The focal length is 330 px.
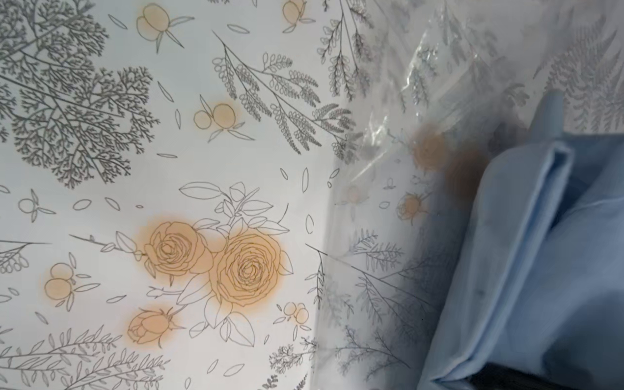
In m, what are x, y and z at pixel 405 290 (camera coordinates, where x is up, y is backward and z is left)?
(-0.065, -0.244, -0.066)

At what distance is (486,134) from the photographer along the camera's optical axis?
0.262 m

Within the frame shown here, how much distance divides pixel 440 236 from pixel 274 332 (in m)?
0.138

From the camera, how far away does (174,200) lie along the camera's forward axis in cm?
15.7

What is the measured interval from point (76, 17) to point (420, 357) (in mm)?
291

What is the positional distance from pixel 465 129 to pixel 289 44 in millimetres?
143

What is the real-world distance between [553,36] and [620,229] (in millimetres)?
161

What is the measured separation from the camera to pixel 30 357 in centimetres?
13.2

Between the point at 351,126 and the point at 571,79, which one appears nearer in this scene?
the point at 351,126

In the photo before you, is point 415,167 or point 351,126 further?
point 415,167

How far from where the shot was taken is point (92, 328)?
0.144m

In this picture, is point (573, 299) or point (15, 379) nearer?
point (15, 379)

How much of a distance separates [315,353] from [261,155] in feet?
0.413

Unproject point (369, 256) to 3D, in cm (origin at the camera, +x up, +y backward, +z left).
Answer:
(-3.9, -22.3, -3.7)

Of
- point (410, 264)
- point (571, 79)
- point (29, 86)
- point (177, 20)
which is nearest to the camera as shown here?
point (29, 86)

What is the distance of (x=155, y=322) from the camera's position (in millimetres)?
159

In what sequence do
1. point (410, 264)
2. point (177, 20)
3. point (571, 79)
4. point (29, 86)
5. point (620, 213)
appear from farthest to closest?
point (571, 79) → point (410, 264) → point (620, 213) → point (177, 20) → point (29, 86)

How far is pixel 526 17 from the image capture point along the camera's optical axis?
26.5cm

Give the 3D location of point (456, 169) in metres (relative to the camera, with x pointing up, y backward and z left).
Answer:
(0.016, -0.251, -0.101)

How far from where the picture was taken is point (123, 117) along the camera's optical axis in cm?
14.2

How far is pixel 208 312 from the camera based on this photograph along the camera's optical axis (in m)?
0.172

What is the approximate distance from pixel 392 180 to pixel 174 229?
13.9 cm

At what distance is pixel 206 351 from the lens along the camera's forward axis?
174mm
